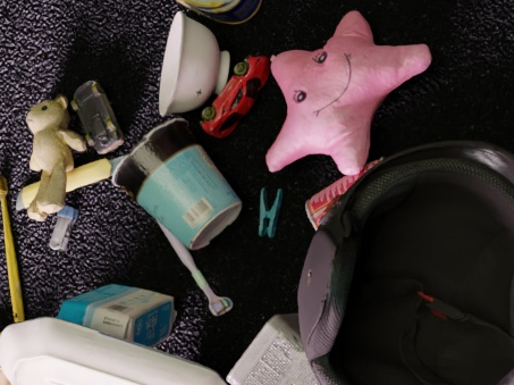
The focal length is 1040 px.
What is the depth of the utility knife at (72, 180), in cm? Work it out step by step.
Edge pixels: (14, 201), (121, 161)
Physical span across the view ≈ 14.0 cm
Span in the image = √((121 - 14)² + (201 - 161)²) = 114 px
Depth = focal length × physical span / span in the image = 1040 × 14.0 / 114 = 127.7 cm
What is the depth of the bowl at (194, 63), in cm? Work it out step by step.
Edge pixels: (184, 12), (166, 116)
Physical span across the view ≈ 12.0 cm
Span in the image = √((184 - 166)² + (116 - 12)²) = 106 px
Depth = focal length × physical span / span in the image = 1040 × 12.0 / 106 = 117.7 cm
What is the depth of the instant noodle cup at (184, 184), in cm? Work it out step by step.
Edge pixels: (142, 137), (230, 225)
Physical span across the view ≈ 13.9 cm
Span in the image = √((230 - 142)² + (225 - 137)²) = 124 px
Depth = focal length × physical span / span in the image = 1040 × 13.9 / 124 = 116.6 cm
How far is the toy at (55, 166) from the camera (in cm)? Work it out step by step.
Edge pixels: (57, 96), (54, 213)
Physical span across the view ≈ 14.3 cm
Span in the image = √((57 - 54)² + (213 - 96)²) = 117 px
Depth = focal length × physical span / span in the image = 1040 × 14.3 / 117 = 127.1 cm
